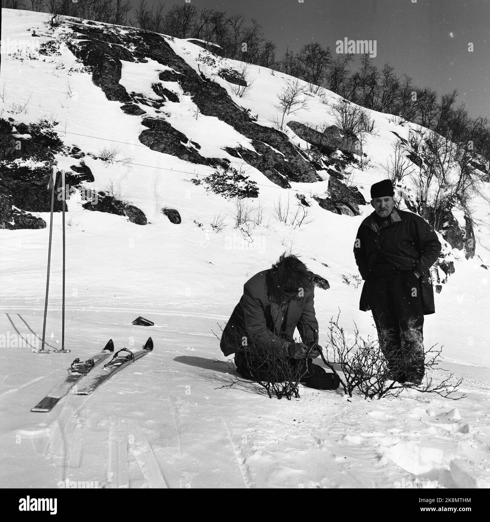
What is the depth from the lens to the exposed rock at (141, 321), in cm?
768.0
